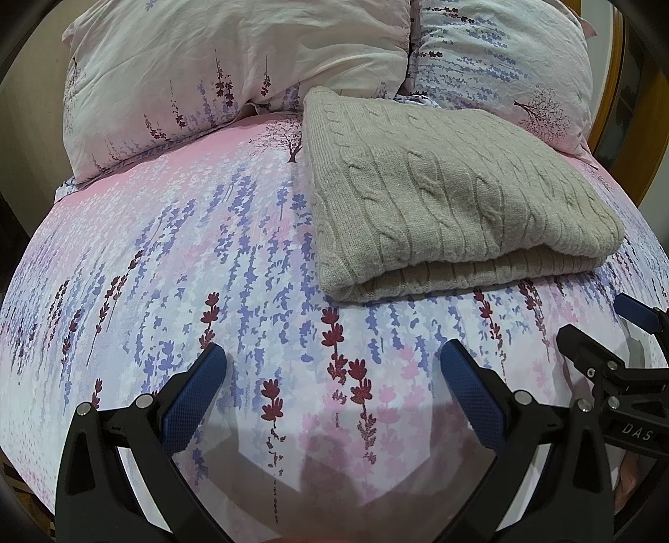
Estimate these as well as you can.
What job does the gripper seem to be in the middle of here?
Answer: Folding or handling a knitted item
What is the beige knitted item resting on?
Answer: It is resting on the bed, on top of the patterned sheet.
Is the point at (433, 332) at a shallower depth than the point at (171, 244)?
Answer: Yep.
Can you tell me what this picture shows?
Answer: A wide-angle view of a bed with patterned bedding and pillows, a beige cable-knit item folded on it, and black gripper fingers with blue pads in the foreground.
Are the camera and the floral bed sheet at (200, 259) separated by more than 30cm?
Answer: Nope.
